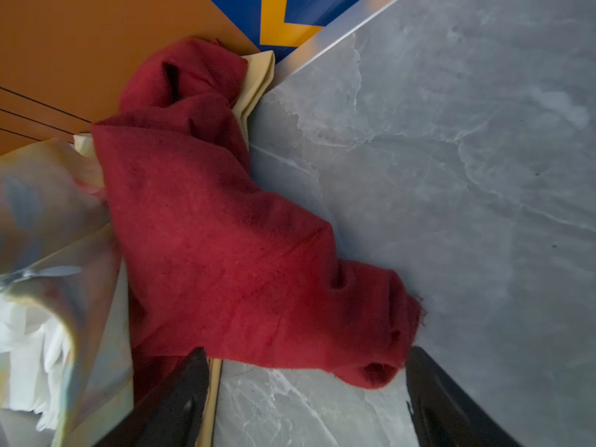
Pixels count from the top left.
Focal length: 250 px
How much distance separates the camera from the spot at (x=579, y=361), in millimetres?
Somewhere near 88mm.
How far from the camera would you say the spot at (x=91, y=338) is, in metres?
It's 0.117m away.
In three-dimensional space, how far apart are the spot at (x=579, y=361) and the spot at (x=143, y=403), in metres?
Close to 0.145m.
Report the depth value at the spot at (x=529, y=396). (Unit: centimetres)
The spot at (x=529, y=396) sits about 9.5cm away.
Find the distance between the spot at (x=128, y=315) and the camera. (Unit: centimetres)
It's roughly 15.6cm from the lens.
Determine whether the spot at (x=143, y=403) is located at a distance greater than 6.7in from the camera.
no
